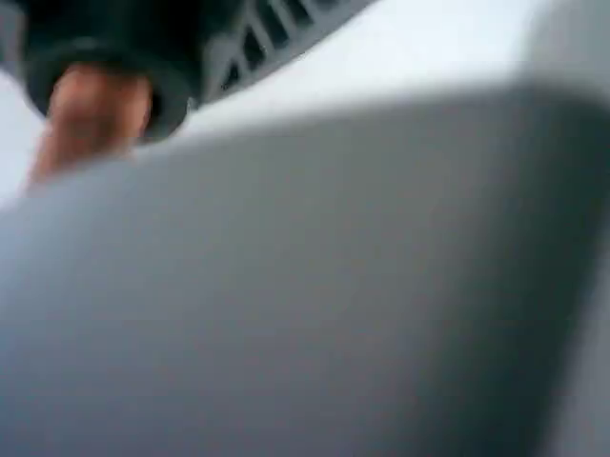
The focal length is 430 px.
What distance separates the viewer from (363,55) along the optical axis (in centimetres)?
30.0

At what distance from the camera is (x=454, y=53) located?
305 millimetres

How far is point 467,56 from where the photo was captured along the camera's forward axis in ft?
1.001

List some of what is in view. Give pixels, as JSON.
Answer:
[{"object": "black sleeve", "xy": [114, 44]}]

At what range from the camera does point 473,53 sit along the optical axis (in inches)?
11.98
